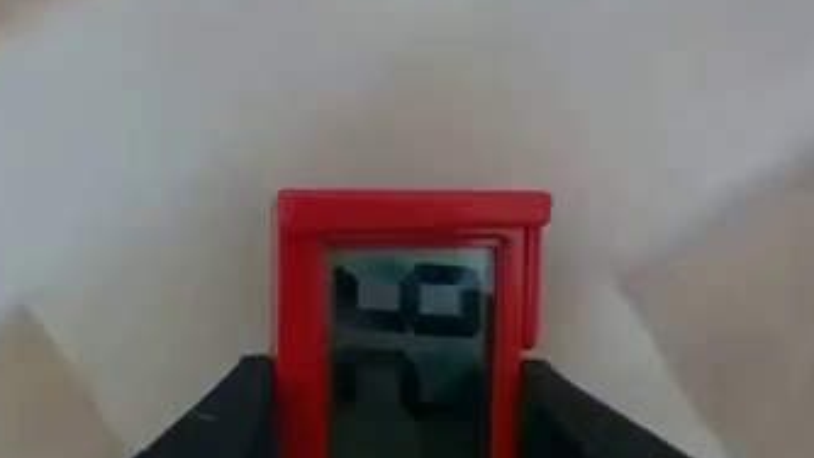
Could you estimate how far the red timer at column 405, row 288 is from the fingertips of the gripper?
17 mm
